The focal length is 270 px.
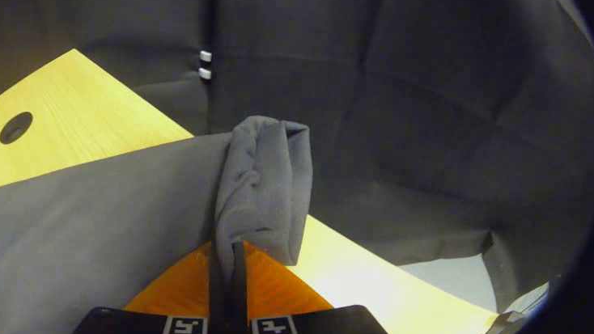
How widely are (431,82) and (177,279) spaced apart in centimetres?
53.4

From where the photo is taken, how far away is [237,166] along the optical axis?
160 millimetres

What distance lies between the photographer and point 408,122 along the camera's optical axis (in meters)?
0.527

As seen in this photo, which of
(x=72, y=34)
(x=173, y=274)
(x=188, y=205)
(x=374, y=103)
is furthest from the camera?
(x=374, y=103)

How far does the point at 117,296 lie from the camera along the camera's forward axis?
0.333 feet

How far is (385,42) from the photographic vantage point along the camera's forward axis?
415 millimetres

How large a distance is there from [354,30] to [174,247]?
469mm

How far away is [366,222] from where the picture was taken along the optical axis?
660 mm

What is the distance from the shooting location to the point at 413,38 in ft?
1.289

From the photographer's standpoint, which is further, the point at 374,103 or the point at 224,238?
the point at 374,103

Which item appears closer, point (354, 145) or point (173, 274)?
point (173, 274)

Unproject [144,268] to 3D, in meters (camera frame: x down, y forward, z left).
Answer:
(0.069, 0.118, 0.080)

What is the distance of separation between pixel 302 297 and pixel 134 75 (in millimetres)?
531

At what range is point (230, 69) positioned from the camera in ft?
1.657

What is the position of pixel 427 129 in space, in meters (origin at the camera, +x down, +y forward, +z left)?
(-0.080, 0.525, -0.297)

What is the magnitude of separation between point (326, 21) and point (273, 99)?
22.2 cm

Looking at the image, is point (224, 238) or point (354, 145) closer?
point (224, 238)

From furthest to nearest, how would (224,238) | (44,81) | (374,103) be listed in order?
(374,103), (44,81), (224,238)

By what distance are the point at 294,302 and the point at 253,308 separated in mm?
16

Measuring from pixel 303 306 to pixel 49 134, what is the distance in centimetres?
26.7

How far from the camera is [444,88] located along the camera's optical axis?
17.58 inches

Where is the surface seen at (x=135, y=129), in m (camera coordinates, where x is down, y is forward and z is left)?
(-0.035, 0.195, 0.141)

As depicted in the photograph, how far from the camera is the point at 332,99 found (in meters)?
0.529
